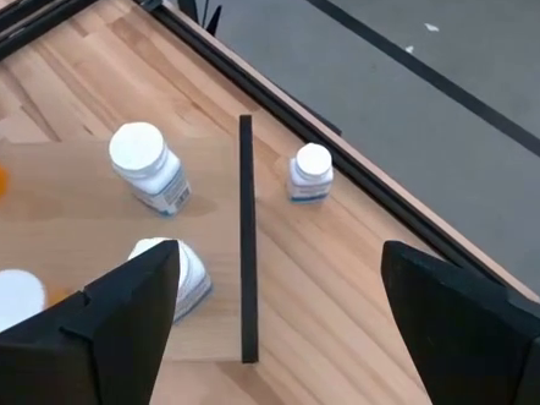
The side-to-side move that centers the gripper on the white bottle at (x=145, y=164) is 8.1 centimeters left.
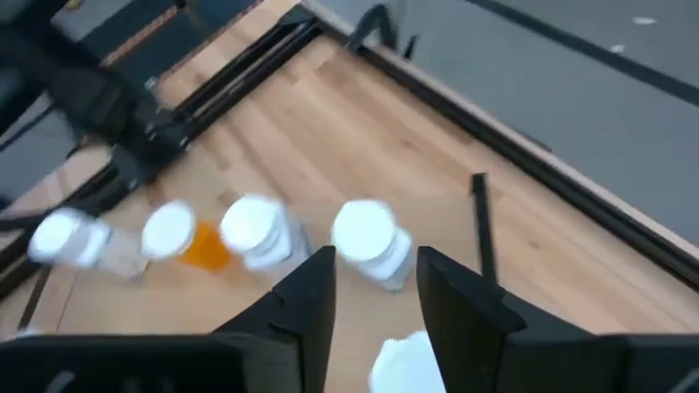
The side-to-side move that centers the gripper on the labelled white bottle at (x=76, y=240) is 23.0 centimeters left.
